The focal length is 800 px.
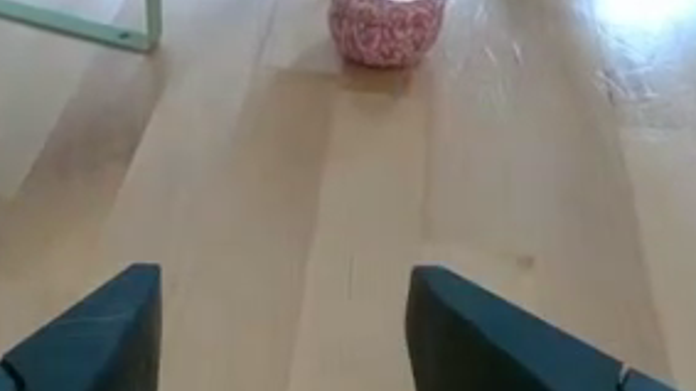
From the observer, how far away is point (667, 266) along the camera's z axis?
0.366 meters

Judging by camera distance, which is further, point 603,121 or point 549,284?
point 603,121

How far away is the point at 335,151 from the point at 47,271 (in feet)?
0.494

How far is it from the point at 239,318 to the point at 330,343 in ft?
0.123

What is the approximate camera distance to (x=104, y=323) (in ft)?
0.270

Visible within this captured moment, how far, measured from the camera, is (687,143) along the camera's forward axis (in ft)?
1.390

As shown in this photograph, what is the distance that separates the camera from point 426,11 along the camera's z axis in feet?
1.402

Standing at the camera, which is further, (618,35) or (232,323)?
(618,35)

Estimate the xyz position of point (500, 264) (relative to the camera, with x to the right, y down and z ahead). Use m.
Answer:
(0.063, 0.029, 0.357)

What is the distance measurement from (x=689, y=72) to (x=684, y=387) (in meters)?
0.209

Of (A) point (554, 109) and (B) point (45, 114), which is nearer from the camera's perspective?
(B) point (45, 114)

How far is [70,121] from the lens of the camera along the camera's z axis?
15.58 inches

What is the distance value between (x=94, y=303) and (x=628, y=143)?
372 mm

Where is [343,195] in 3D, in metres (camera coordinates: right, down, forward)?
(-0.004, 0.000, 0.377)

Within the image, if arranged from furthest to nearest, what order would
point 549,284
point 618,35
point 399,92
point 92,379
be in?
point 618,35
point 399,92
point 549,284
point 92,379

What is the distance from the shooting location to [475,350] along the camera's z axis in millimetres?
88

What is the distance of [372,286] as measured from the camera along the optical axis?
34.1cm

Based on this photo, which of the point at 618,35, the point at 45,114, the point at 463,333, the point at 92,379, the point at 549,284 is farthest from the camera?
the point at 618,35

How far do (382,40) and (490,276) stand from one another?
14.6 centimetres

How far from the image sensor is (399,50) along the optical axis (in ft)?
1.425

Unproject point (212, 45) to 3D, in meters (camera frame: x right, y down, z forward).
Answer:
(-0.079, -0.087, 0.452)

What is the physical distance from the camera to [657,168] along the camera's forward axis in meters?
0.410

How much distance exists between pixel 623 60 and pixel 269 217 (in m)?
0.232
